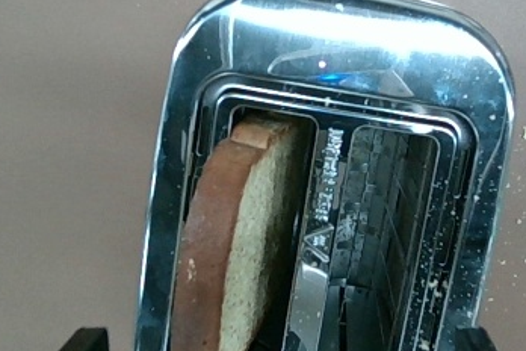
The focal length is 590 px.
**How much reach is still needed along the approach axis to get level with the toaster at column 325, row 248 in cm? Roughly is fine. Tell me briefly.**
Something like 9 centimeters.

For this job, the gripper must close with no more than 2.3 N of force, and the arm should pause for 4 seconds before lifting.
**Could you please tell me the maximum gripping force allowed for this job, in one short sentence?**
The maximum gripping force allowed is 2.3 N.

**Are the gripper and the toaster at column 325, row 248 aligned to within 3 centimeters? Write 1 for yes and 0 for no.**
1

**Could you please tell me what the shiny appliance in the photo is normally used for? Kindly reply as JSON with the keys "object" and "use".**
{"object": "toaster", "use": "browning slices of bread with heat"}

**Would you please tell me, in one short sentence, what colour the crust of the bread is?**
The crust of the bread is brown.

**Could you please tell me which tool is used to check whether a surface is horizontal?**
A spirit level

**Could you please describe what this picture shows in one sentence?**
The picture shows a shiny metal toaster seen from above, with a slice of bread in its left slot and its right slot empty.

